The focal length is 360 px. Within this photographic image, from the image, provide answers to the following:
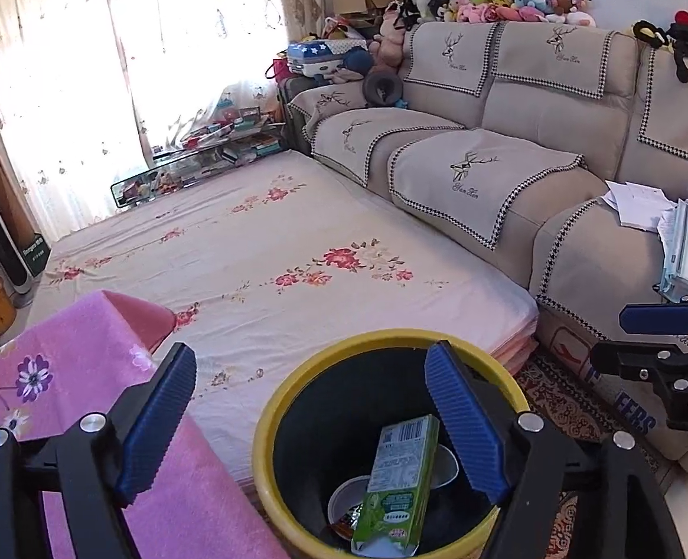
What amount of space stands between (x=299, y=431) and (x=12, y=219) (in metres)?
2.567

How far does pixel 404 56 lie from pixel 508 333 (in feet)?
6.006

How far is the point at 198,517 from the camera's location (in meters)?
0.186

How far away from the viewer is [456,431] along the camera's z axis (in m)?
0.093

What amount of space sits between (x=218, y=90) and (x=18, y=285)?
1984 mm

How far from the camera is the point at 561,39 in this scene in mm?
1037

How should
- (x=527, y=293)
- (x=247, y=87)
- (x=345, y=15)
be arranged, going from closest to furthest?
(x=527, y=293) < (x=345, y=15) < (x=247, y=87)

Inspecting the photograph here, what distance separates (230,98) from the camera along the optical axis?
2.364 metres

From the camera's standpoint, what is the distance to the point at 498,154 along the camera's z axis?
1137mm

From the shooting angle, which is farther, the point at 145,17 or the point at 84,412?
the point at 145,17

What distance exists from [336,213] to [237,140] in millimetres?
1174

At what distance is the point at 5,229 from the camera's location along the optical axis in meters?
1.481

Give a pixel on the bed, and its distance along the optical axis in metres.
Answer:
(286, 246), 1.406 metres

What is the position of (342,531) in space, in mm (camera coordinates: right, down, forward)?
(6, 299, 355)

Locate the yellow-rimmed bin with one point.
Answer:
(268,482)

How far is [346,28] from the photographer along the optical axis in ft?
7.100

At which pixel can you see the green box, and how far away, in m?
[395,488], 0.344 m

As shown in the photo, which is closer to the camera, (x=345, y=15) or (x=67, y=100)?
(x=67, y=100)

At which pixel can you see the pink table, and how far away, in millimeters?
(204, 529), 179 millimeters

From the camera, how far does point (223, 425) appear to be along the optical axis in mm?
793

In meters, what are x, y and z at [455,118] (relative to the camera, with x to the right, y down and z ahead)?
(0.590, -0.810, 1.672)
